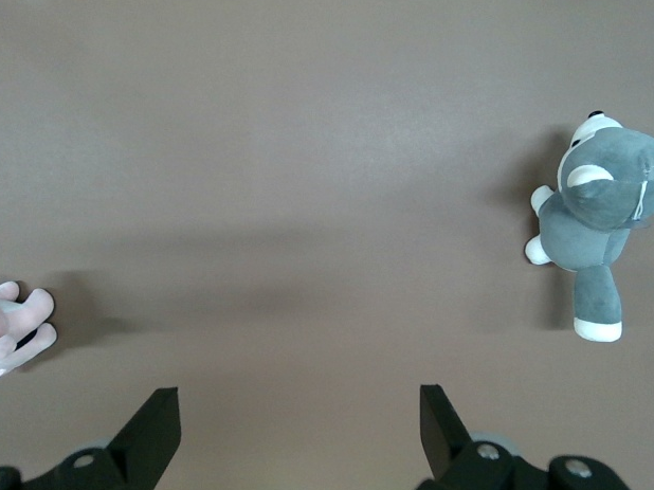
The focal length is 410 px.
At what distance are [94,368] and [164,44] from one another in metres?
0.496

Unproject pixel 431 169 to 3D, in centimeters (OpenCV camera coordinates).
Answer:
(14.7, -10.6, 57.9)

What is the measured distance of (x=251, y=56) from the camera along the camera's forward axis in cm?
55.9

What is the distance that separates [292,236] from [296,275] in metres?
0.059

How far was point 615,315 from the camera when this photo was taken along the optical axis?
500 millimetres

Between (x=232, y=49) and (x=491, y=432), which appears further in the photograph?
(x=491, y=432)

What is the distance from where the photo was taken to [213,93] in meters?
0.568

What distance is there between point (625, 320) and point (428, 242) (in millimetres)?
321

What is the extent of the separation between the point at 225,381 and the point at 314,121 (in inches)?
16.33

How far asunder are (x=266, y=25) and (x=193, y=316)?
1.410 ft

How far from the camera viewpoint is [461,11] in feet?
1.786

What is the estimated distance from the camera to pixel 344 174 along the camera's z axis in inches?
22.92

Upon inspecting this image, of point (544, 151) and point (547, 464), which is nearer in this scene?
point (544, 151)

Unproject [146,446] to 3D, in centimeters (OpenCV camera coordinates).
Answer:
(-5.4, 6.0, 12.2)

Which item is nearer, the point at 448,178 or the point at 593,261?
the point at 593,261

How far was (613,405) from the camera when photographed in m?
0.627

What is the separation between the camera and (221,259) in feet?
1.986

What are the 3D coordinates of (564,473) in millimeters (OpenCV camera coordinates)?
(55, 53, 94)

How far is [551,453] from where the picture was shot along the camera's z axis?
2.105 ft

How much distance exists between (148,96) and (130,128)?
0.170 ft

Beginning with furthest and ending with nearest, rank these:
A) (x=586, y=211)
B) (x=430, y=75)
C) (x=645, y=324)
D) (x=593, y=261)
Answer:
1. (x=645, y=324)
2. (x=430, y=75)
3. (x=593, y=261)
4. (x=586, y=211)

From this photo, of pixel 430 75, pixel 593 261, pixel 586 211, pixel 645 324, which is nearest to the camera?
pixel 586 211

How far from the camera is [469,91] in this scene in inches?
22.06
